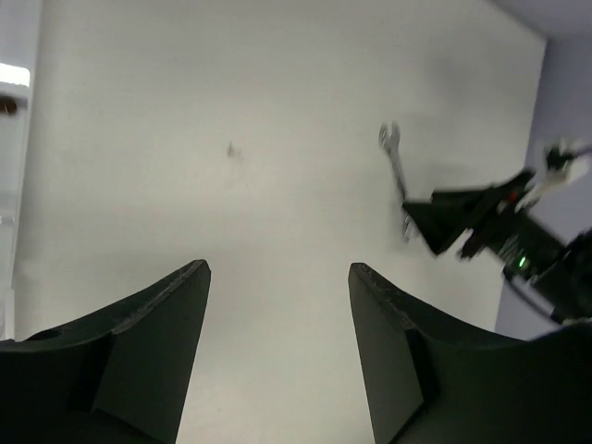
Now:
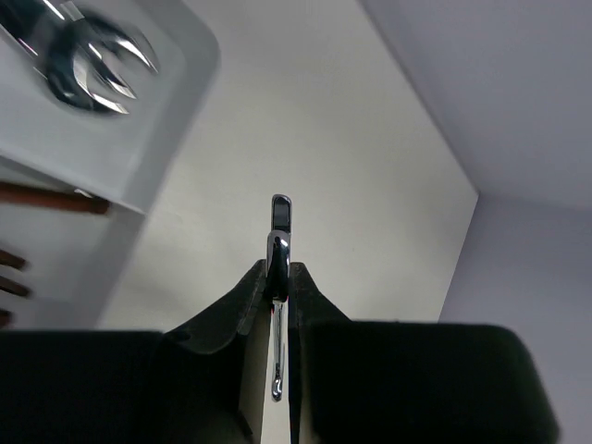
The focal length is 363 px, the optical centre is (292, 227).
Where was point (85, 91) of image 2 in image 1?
out of view
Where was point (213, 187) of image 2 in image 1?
[135, 79]
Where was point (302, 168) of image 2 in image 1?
[241, 46]
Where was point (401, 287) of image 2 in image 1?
[442, 169]
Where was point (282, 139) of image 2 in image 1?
[203, 18]
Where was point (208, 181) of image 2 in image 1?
[128, 74]
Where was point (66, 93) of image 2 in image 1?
out of view
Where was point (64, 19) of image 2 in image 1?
out of view
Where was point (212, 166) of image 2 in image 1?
[127, 59]
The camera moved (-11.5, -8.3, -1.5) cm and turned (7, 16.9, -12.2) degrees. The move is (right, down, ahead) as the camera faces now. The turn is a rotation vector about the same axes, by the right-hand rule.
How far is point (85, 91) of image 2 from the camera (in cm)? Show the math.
Match in image 1: out of view, so can't triangulate
Estimated depth ≈ 18.0 cm
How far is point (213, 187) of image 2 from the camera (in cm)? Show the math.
Match in image 1: (135, 79)
Lens distortion: small
With the camera's turn undone = (135, 79) rotated by (-7, -16.9, 12.2) degrees = (37, 62)
Disparity in x = 37 - 213 = -176 px
Pixels from centre = 37 - 292 = -255 px
Depth = (focal length * move right - pixels from centre * move ahead) / disparity = (363 * (-11.5) - (-255) * (-1.5)) / (-176) = (-4174.5 - 382.5) / (-176) = -4557 / (-176) = 25.9 cm
